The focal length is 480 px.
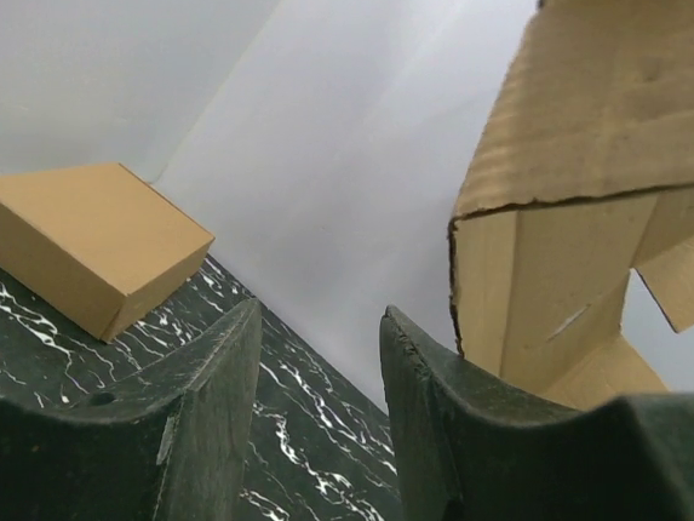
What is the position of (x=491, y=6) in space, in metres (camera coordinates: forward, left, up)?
(0.705, -0.214, 0.377)

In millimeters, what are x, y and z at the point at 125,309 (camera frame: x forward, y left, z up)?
(462, 221, -49)

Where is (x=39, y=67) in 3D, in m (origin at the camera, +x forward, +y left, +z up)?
(0.490, 0.333, 0.209)

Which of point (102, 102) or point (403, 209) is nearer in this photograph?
point (102, 102)

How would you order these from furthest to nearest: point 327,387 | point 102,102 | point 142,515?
point 327,387, point 102,102, point 142,515

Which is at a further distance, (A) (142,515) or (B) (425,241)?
(B) (425,241)

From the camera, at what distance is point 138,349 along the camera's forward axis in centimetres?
49.2

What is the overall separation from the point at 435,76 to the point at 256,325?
0.68 m

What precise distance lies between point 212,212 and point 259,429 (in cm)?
44.4

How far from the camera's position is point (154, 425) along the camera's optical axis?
0.06 metres

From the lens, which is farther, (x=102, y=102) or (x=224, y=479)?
(x=102, y=102)

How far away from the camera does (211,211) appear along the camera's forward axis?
0.84 metres

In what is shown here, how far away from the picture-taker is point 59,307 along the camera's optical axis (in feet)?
1.49

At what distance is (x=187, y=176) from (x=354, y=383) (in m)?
0.47

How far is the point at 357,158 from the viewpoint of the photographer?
774mm

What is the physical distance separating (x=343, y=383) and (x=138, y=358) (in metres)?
0.35

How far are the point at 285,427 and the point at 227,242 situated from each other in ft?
1.28

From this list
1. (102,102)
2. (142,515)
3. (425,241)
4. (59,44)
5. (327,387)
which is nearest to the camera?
(142,515)

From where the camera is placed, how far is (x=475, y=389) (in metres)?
0.08

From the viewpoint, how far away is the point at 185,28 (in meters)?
0.64

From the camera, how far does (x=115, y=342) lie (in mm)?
477

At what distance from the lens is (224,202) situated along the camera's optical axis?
0.83 metres

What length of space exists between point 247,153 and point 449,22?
15.14 inches
